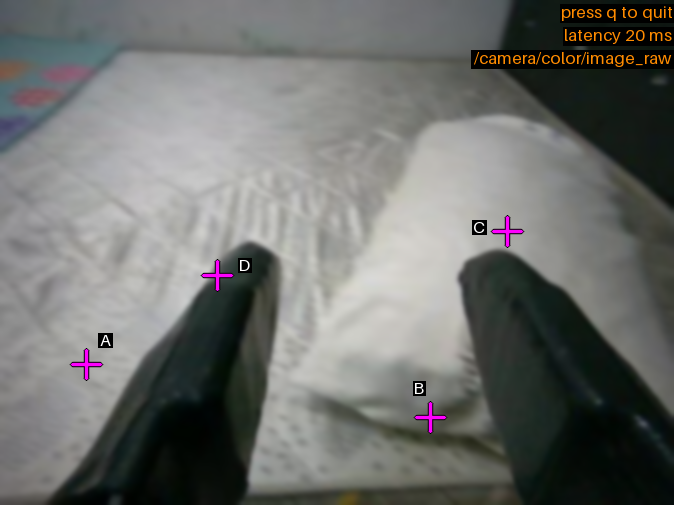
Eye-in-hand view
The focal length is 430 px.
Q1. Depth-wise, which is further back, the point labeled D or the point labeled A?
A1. point labeled A

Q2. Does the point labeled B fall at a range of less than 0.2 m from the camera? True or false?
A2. False

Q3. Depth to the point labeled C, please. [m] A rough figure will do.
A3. 0.48

